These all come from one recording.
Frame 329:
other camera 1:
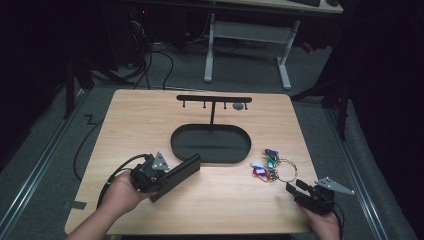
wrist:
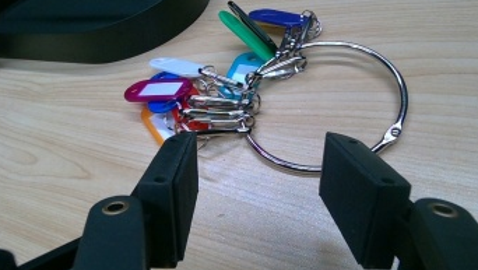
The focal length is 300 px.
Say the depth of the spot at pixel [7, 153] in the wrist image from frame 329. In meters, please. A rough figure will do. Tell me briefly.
About 0.20 metres.
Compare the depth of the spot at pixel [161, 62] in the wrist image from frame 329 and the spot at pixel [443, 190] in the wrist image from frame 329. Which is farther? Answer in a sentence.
I think the spot at pixel [161, 62] in the wrist image from frame 329.
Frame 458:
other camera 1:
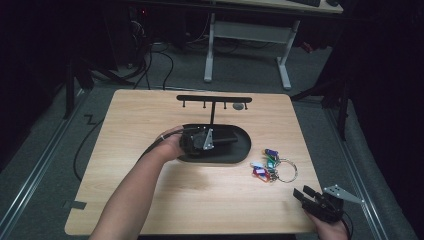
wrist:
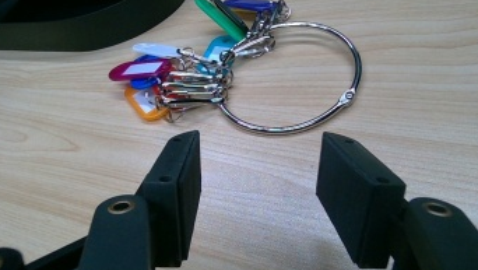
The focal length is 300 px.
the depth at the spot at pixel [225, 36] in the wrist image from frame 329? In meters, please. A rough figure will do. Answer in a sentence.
It's 0.23 metres away.
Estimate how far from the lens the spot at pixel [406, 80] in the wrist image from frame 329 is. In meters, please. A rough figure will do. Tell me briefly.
About 0.17 metres.
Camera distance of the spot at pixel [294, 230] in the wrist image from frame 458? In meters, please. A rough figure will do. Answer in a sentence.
It's 0.13 metres away.
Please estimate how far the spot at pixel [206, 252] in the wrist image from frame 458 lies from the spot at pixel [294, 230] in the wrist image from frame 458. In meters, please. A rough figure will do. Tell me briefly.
roughly 0.04 metres
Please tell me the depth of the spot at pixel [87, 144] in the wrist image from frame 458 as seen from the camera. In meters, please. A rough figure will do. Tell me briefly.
Around 0.19 metres.
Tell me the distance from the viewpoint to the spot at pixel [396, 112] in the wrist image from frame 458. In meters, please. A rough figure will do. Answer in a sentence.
It's 0.15 metres away.
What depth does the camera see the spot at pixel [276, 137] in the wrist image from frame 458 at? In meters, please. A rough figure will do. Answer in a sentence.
It's 0.16 metres away.
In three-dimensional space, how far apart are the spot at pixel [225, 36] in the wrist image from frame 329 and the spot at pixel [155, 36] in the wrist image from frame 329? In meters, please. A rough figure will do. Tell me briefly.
Around 0.06 metres.
